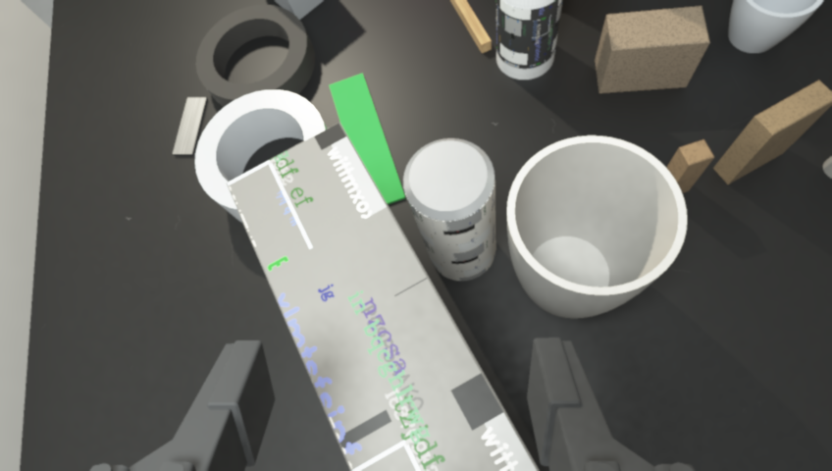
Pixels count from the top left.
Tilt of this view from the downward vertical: 22°
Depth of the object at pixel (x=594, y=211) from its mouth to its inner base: 12 centimeters
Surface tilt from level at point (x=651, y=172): 89°
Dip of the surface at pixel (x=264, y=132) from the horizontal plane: 90°
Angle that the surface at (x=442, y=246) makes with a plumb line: 0°
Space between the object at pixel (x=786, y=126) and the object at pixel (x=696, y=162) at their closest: 3 centimeters
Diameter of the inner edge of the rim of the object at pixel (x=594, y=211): 9 centimeters
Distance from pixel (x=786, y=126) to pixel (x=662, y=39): 11 centimeters
